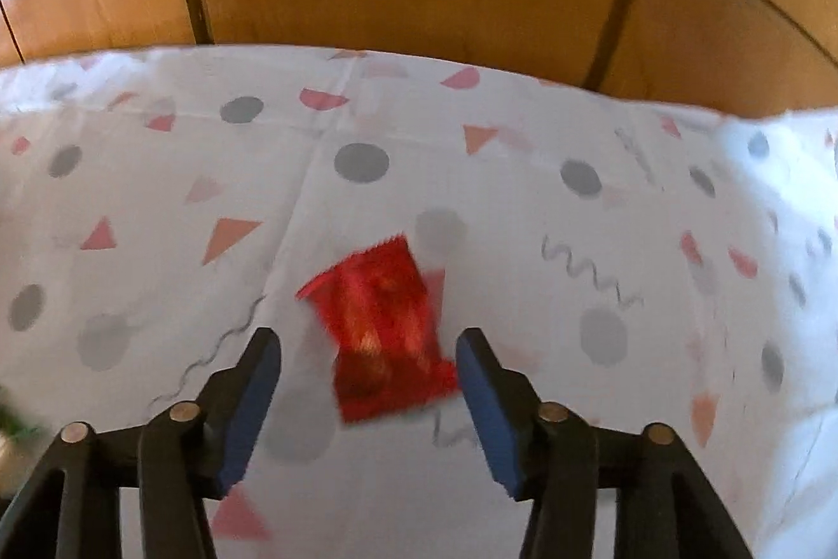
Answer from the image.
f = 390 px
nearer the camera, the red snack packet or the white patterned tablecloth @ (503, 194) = the red snack packet
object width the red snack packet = 42 mm
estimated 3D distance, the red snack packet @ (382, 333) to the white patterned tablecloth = 116 mm
